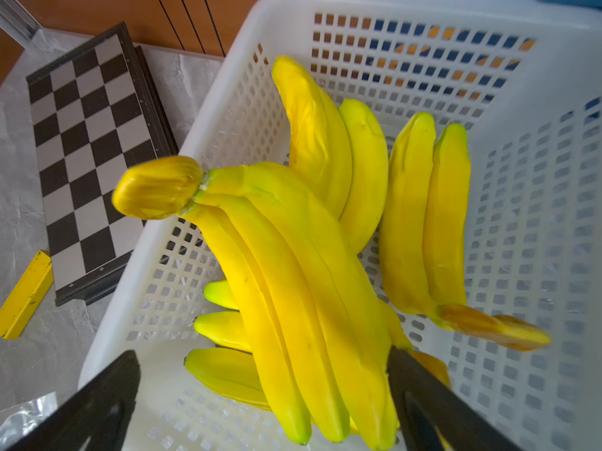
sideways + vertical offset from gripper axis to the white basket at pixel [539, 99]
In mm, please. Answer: 210mm to the right and 79mm up
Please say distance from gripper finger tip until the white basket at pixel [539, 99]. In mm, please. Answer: ~271mm
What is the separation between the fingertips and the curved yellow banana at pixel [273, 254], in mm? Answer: ~55mm
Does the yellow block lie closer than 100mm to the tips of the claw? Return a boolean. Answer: False
